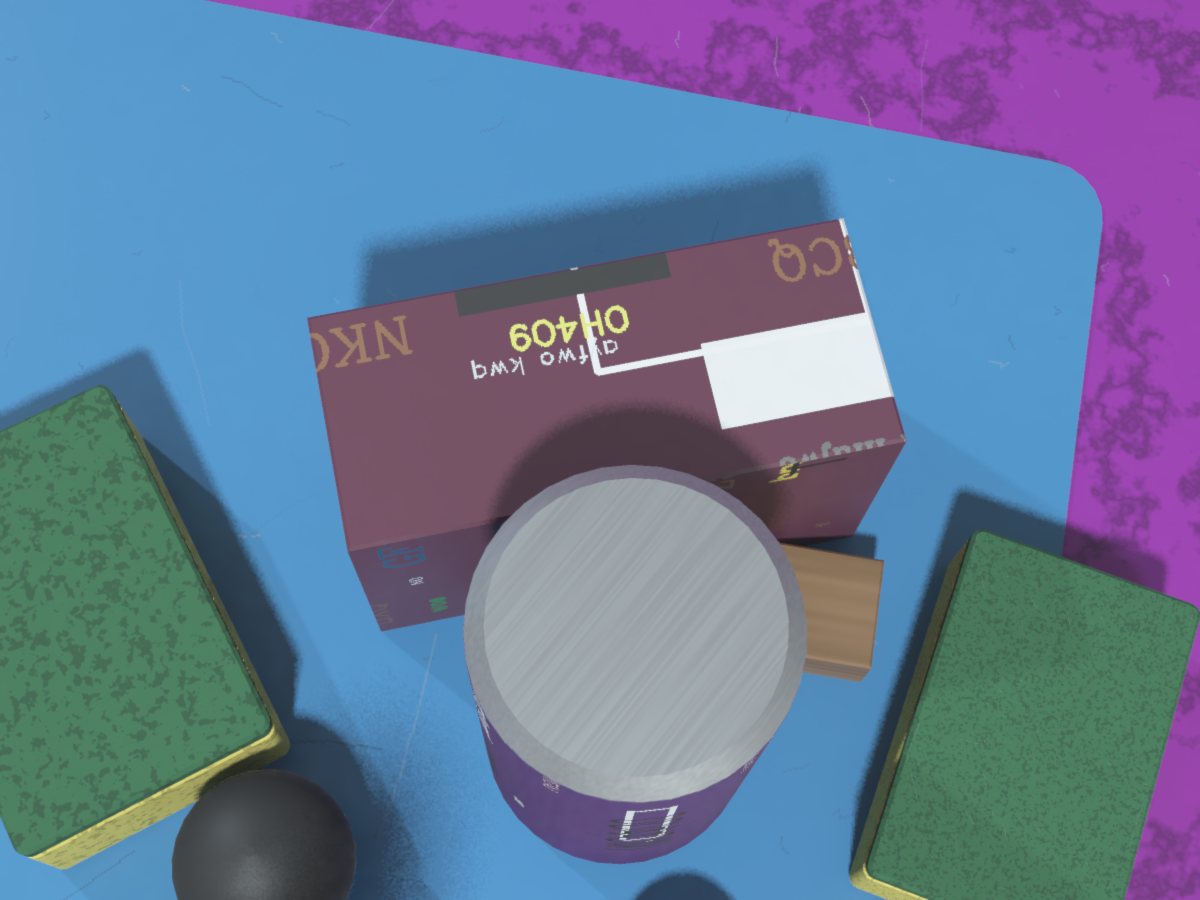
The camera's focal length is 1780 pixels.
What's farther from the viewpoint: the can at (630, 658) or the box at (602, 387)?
box
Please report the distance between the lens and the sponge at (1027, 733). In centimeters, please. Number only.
42.3
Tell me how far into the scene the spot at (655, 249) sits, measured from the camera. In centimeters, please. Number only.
49.6
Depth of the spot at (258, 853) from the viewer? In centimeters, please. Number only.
39.9
